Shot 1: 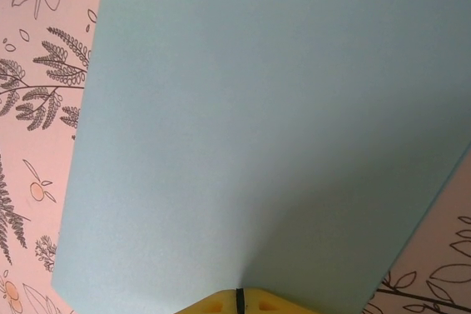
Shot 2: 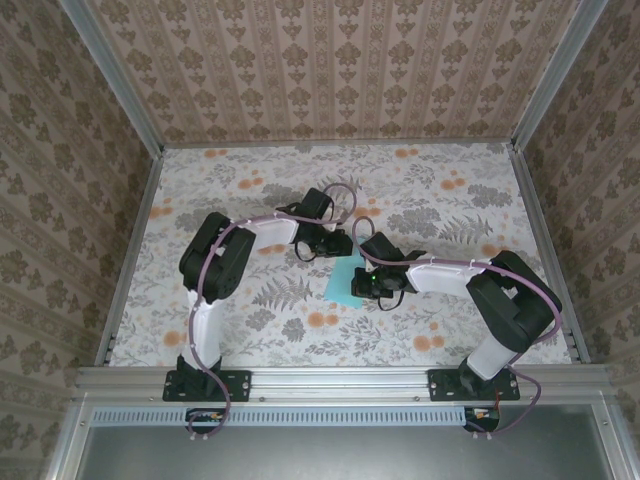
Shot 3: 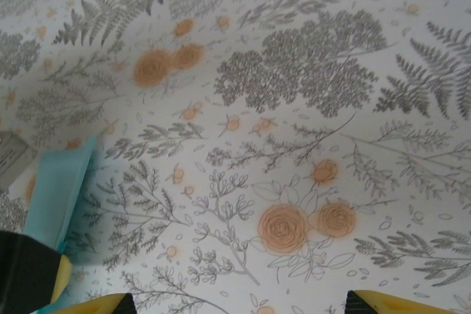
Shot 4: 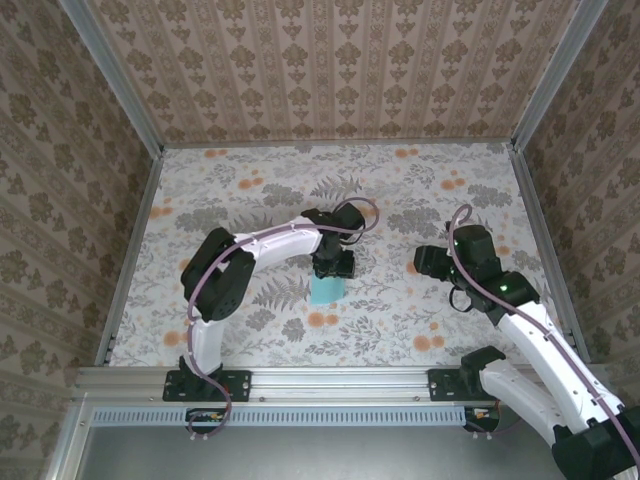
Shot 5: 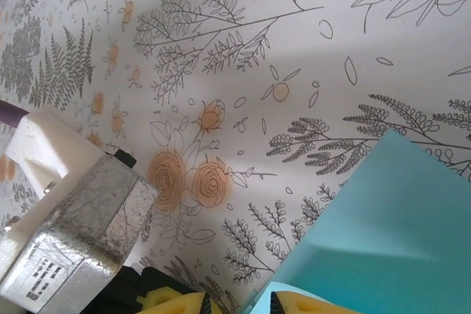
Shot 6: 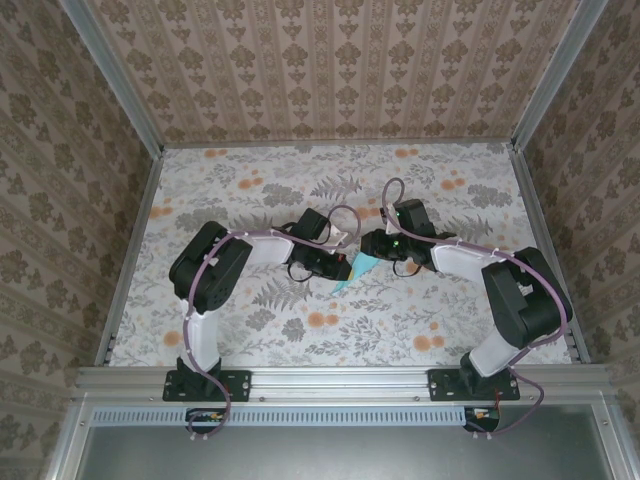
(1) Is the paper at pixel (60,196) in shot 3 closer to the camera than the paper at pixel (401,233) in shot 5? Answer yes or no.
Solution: No
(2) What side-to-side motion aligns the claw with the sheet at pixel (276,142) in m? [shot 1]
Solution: Right 0.008 m
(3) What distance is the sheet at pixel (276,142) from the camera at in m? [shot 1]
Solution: Around 0.076 m
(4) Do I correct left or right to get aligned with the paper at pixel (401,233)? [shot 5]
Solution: Right
